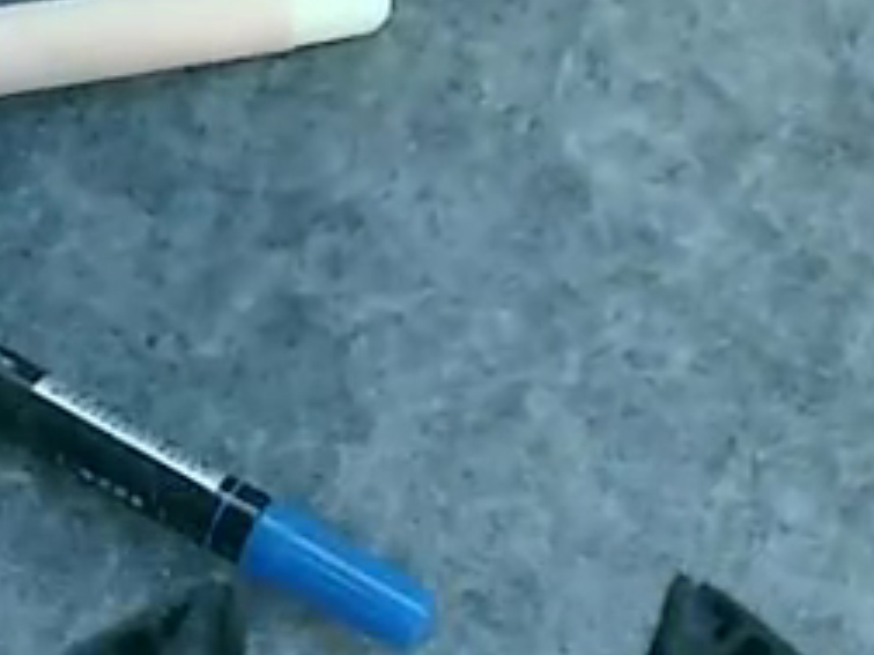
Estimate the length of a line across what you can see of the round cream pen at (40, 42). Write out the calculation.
Actual span: about 1.3 cm
Edge pixels: (35, 1), (47, 87)
Span in pixels = sqrt((47 - 35)^2 + (87 - 1)^2) = 87 px
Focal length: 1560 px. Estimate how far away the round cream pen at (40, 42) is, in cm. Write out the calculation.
Depth = focal length * actual span / span in pixels = 1560 * 1.3 / 87 = 23.3 cm
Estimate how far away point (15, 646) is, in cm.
21.1
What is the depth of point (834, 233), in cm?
23.4
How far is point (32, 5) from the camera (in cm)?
23.4
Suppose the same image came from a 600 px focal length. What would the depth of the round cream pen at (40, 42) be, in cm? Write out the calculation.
Depth = focal length * actual span / span in pixels = 600 * 1.3 / 87 = 9.0 cm
